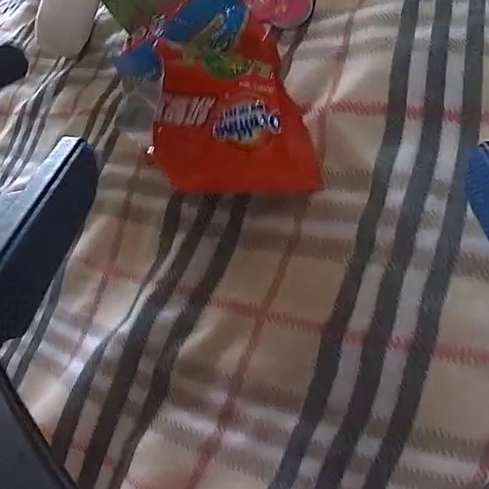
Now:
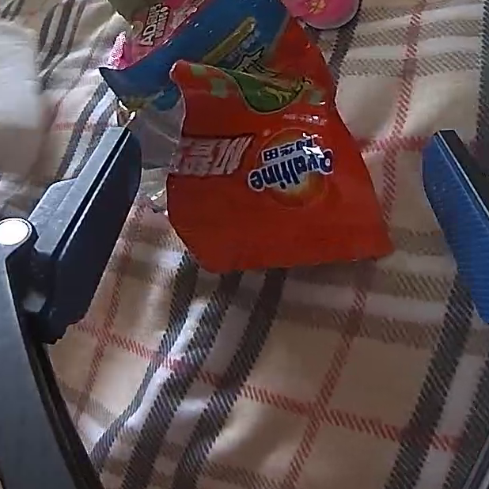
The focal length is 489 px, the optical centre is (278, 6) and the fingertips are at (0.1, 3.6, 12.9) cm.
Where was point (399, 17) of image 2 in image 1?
[341, 15]
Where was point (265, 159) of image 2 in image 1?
[226, 116]
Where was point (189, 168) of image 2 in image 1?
[169, 118]
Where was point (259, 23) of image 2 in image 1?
[227, 20]
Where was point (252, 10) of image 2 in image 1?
[221, 11]
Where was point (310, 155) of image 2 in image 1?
[262, 116]
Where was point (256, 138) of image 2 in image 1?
[219, 99]
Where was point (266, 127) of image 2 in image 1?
[226, 91]
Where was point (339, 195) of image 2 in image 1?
[283, 145]
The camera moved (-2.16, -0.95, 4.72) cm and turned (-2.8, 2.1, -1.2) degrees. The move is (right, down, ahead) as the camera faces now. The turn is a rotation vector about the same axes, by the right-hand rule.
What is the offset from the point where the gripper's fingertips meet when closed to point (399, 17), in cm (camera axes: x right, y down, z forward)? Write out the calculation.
In image 1: (341, 15)
Lens distortion: small
Without the rotation = (341, 15) rotated by (2.8, -2.1, 1.2) degrees = (323, -8)
Disparity in x = 323 - 399 = -76 px
Pixels from centre = 323 - 278 = 45 px
Depth = (focal length × move right - pixels from centre × move ahead) / disparity = (489 × (-2.16) - 45 × 4.72) / (-76) = (-1056.24 - 212.4) / (-76) = -1268.64 / (-76) = 16.7 cm
Right of the camera = (x - centre x) × depth / focal length = (399 - 278) × 16.7 / 489 = 4.1 cm
Down from the camera = (y - centre y) × depth / focal length = (17 - 6) × 16.7 / 489 = 0.4 cm
From the fingertips = (right, down, depth) - fingertips = (4.1, 0.4, 16.7) - (0.1, 3.6, 12.9) = (4.0, -3.2, 3.8) cm
Would closing now pinch that exact spot? no
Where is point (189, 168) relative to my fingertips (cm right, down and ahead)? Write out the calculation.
In image 1: (169, 118)
Lens distortion: small
Without the rotation = (169, 118) rotated by (2.8, -2.1, 1.2) degrees = (149, 92)
Disparity in y = 92 - 168 = -76 px
Pixels from centre = 92 - 6 = 86 px
Depth = (focal length × move down - pixels from centre × move ahead) / disparity = (489 × (-0.95) - 86 × 4.72) / (-76) = (-464.55 - 405.92) / (-76) = -870.47 / (-76) = 11.5 cm
Right of the camera ≈ -2.2 cm
Down from the camera ≈ 4.0 cm
From the fingertips = (right, down, depth) - fingertips = (-2.2, 4.0, 11.5) - (0.1, 3.6, 12.9) = (-2.3, 0.4, -1.4) cm
Would closing now pinch that exact spot? maybe
